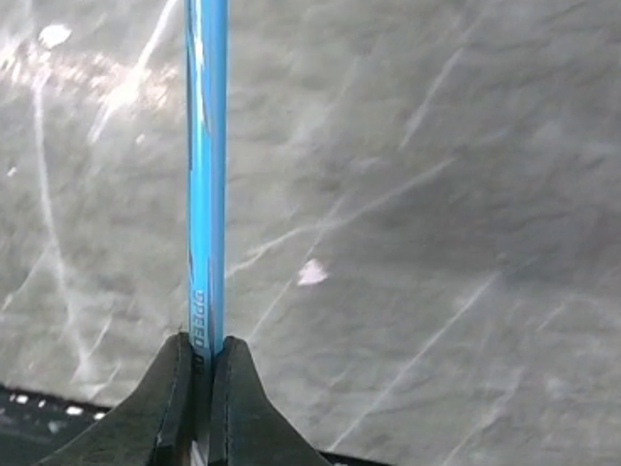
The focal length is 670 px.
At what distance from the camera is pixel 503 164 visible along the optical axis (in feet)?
0.66

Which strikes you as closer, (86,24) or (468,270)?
(86,24)

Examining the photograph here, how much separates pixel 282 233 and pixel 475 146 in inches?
2.46

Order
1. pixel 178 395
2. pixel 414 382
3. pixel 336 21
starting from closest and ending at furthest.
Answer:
pixel 178 395
pixel 336 21
pixel 414 382

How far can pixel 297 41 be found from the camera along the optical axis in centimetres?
18.8

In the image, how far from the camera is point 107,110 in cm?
19.7

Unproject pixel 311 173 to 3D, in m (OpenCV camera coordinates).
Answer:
(0.000, -0.018, 0.203)

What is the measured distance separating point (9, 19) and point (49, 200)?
5.6 centimetres

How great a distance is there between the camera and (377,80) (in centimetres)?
19.2

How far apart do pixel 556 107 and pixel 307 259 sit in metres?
0.08

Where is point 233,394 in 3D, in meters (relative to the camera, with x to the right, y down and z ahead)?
(-0.012, 0.026, 0.104)

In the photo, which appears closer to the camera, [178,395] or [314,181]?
[178,395]

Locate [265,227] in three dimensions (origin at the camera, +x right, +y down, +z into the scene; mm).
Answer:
(-14, -2, 211)

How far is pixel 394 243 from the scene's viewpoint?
0.21 m

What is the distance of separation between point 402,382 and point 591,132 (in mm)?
99

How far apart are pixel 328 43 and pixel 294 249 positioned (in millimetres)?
64

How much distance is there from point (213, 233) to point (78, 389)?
152 mm

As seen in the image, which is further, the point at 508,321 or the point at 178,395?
the point at 508,321

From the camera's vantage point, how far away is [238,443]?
0.275 ft

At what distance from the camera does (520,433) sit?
0.24 meters

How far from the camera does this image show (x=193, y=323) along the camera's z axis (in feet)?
0.42

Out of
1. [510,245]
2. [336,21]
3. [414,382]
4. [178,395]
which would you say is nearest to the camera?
[178,395]

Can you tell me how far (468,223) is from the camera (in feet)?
0.68
